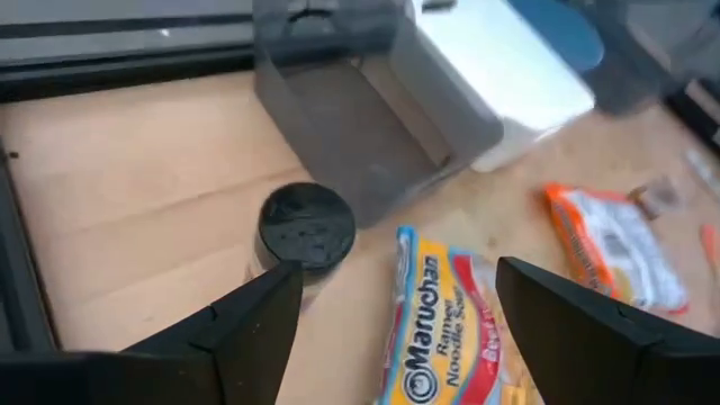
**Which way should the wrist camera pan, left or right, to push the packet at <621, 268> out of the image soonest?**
left

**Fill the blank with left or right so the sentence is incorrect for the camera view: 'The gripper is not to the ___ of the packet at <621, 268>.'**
left

